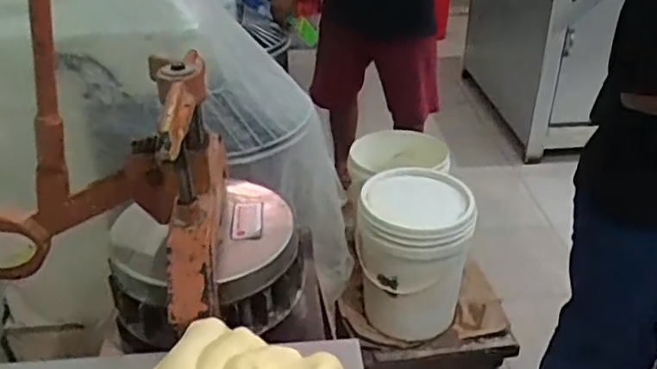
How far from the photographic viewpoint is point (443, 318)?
5.785ft

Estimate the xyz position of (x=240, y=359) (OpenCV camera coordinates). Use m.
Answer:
(-0.097, 0.193, 0.697)

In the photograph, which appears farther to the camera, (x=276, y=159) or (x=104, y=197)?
(x=276, y=159)

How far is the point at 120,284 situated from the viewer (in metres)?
0.92

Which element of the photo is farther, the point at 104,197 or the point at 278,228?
the point at 278,228

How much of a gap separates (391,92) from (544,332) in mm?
961

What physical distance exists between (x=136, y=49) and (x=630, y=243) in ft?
3.84

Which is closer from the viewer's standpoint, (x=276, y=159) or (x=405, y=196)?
(x=276, y=159)

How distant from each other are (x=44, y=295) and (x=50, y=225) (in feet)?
2.37

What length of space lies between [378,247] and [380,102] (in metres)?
0.82

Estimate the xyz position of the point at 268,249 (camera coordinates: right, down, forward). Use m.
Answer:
(-0.097, 0.105, 1.019)

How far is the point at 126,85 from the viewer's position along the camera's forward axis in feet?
4.61

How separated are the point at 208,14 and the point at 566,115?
73.26 inches

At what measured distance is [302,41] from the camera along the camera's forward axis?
86.82 inches

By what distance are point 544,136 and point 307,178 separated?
1.50 metres

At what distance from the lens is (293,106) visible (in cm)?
156.6

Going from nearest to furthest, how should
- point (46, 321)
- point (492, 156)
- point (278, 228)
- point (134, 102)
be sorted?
point (278, 228), point (134, 102), point (46, 321), point (492, 156)

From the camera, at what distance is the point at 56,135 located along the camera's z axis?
879mm

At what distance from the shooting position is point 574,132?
9.063ft

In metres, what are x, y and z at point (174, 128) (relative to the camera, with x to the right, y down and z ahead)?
(-0.184, -0.066, 0.753)

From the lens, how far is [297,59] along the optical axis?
2301 millimetres

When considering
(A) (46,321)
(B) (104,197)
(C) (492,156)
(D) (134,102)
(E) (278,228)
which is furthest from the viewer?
(C) (492,156)

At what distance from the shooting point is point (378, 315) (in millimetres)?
1758
